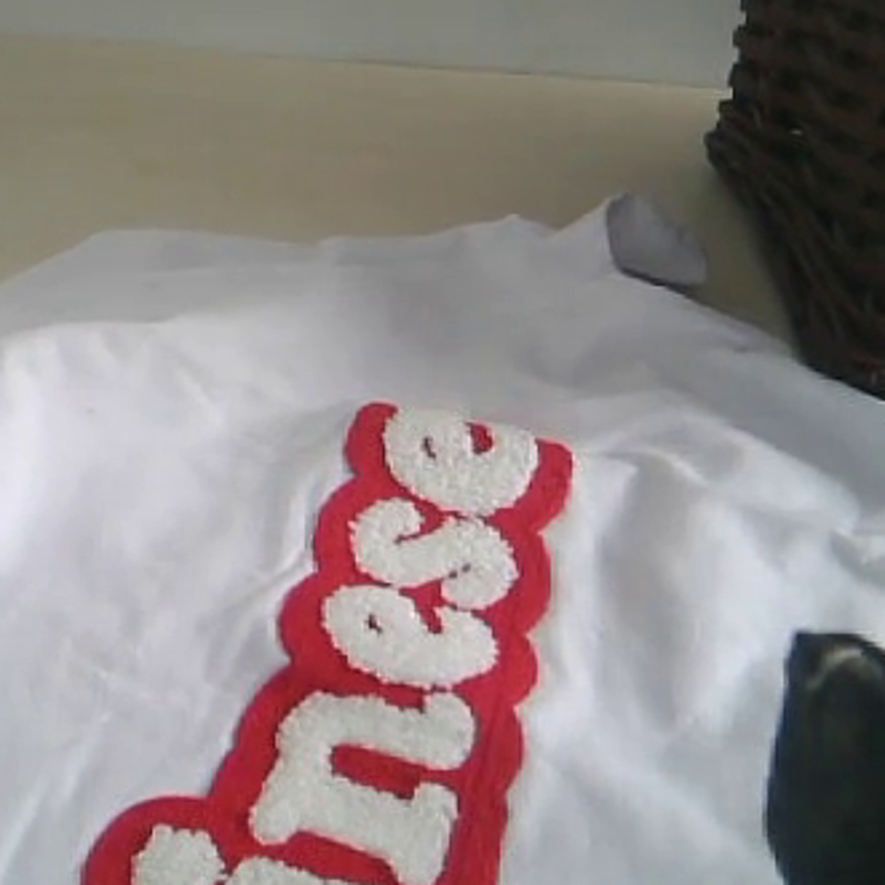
- depth at the white t-shirt at pixel (300, 707): 32.9 cm
- lateral gap to the white t-shirt at pixel (300, 707): Right: 0.9 cm
